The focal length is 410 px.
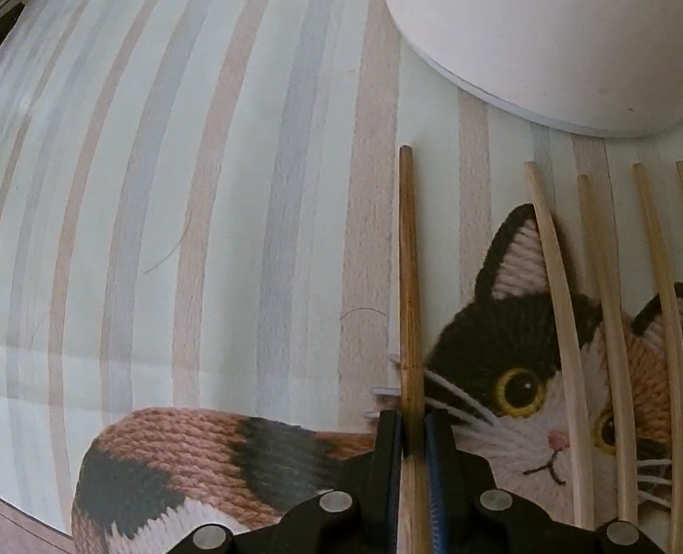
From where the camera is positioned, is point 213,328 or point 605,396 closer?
point 605,396

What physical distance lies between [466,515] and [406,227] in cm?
9.1

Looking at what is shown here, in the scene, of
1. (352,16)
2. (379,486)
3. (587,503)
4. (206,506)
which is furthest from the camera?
(352,16)

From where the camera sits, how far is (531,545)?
0.054 meters

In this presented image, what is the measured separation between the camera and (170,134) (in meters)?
0.160

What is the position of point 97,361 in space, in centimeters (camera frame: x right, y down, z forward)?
(-10.4, 3.2, 14.7)

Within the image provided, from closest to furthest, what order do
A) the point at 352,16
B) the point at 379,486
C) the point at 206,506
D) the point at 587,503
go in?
the point at 379,486 → the point at 587,503 → the point at 206,506 → the point at 352,16

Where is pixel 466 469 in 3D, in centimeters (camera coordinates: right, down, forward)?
(2.9, 4.6, 8.6)

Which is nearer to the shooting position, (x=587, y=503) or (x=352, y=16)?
(x=587, y=503)

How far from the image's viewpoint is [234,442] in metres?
0.131

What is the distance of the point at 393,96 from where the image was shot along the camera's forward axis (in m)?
0.144

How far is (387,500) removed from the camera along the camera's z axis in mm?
76

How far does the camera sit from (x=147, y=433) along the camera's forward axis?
0.137 m

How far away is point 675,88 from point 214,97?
17.8cm

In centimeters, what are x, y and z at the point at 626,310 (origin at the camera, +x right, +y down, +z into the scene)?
(9.8, 1.0, 11.5)

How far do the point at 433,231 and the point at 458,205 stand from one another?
13 mm

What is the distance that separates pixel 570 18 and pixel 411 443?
0.437 ft

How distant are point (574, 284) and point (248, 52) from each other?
16.5cm

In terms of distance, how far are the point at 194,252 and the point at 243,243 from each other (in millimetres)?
21

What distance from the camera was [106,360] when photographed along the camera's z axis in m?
0.146

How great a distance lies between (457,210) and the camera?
0.433 ft

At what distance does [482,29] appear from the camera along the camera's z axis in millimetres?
103

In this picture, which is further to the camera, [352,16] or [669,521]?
[352,16]
